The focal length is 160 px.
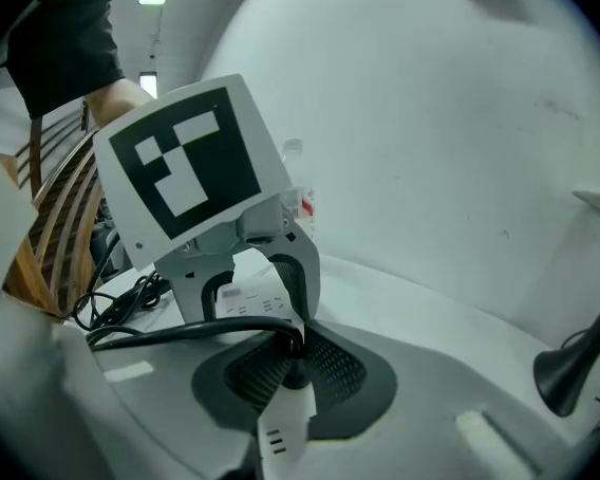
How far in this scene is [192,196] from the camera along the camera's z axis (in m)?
0.072

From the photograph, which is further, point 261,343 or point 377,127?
point 377,127

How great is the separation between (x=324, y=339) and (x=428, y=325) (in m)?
0.190

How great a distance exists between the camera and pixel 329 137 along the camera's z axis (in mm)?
303

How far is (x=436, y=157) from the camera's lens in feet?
0.569

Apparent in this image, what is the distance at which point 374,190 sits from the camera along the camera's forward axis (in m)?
0.265

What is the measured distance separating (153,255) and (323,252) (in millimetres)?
360

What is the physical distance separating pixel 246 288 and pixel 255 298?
27 mm

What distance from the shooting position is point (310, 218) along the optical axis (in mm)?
245

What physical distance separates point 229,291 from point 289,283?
100 mm

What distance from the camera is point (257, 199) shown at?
0.295 feet

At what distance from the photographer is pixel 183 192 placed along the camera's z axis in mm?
69

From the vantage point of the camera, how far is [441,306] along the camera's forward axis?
183 millimetres

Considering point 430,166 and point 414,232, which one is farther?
point 414,232

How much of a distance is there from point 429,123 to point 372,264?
265 mm

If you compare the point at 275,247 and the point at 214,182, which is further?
the point at 275,247

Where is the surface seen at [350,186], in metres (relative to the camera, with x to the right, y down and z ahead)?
(0.099, -0.106, 0.300)

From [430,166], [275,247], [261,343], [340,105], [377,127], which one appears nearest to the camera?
[261,343]

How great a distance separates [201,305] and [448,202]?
32.2 centimetres

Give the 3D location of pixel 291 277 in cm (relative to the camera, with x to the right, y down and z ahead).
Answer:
(-0.9, 3.7, 15.4)

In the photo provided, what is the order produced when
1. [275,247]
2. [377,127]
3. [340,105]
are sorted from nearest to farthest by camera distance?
[275,247], [377,127], [340,105]

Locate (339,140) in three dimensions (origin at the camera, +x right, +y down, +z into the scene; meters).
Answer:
(0.079, -0.201, 0.287)

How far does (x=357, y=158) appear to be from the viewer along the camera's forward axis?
27.1 centimetres
